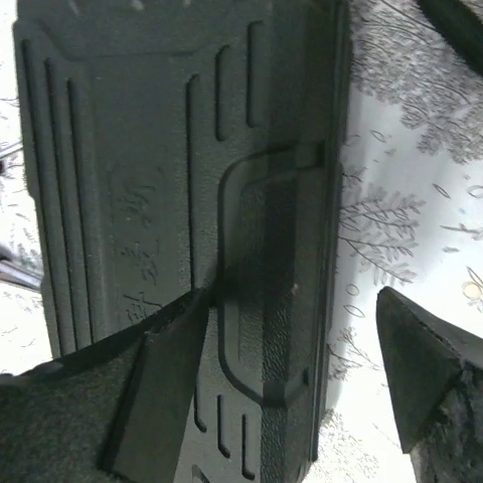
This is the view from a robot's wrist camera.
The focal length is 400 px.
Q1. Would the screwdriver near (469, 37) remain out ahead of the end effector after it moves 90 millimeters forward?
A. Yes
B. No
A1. B.

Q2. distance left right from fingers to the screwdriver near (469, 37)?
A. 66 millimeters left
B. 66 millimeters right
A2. B.

